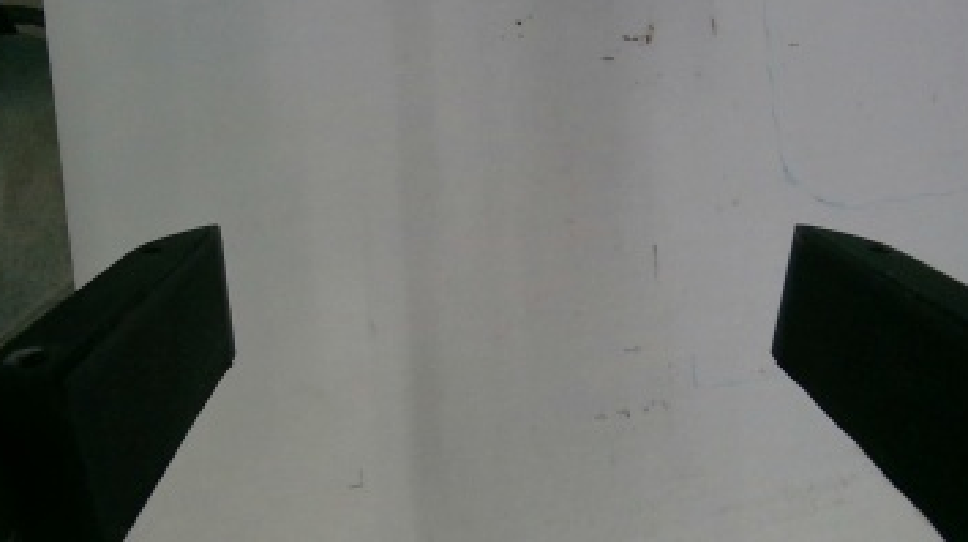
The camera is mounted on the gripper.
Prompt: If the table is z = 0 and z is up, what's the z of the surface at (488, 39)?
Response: 0.000 m

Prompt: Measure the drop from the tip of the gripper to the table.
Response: 0.137 m

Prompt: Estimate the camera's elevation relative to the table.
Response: 0.247 m

